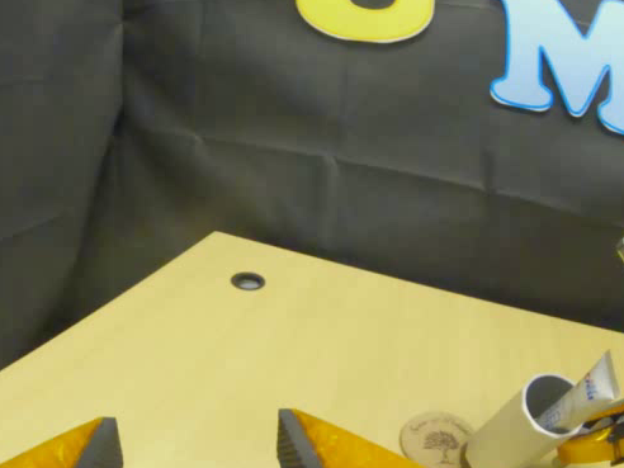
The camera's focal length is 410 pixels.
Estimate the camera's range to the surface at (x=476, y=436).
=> 38.7 cm
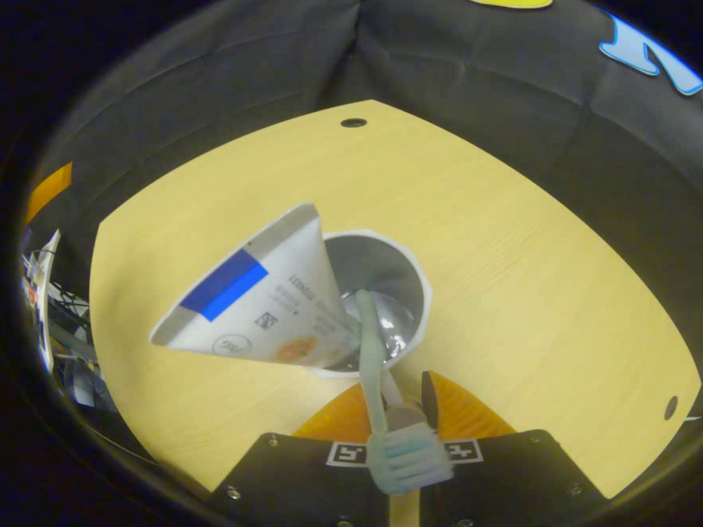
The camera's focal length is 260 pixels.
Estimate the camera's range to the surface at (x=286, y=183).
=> 32.2 cm
